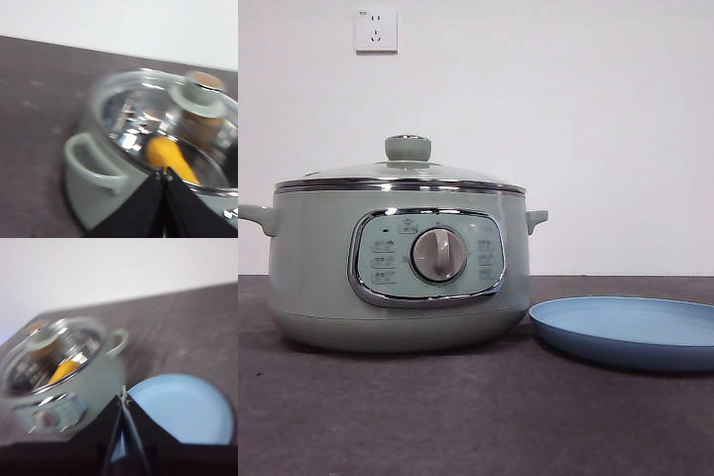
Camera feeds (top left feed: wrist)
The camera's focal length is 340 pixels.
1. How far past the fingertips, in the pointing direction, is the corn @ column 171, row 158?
About 26.0 centimetres.
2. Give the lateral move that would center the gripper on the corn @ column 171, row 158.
Right: 1.0 centimetres.
